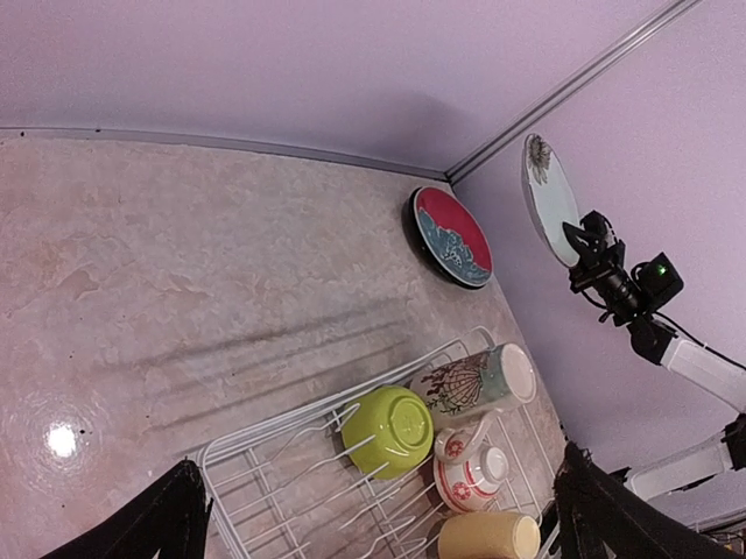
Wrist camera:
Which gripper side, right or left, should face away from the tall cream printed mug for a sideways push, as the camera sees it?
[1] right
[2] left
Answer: [2]
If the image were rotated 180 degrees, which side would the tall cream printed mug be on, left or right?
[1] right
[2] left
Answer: [2]
